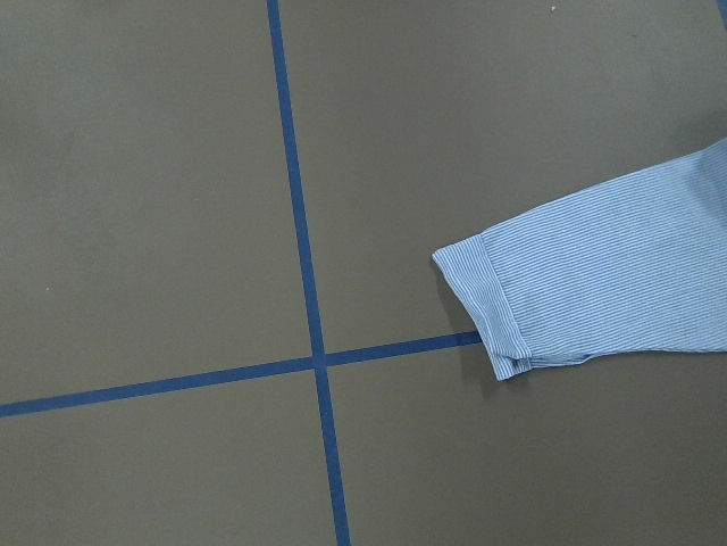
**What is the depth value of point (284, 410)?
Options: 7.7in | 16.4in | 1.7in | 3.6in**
16.4in

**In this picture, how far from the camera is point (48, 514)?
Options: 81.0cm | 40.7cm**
40.7cm

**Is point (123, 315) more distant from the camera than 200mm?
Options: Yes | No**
Yes

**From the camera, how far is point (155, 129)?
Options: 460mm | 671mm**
460mm

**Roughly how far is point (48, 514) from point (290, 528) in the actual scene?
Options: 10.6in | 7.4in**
7.4in

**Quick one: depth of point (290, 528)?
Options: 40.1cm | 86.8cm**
40.1cm

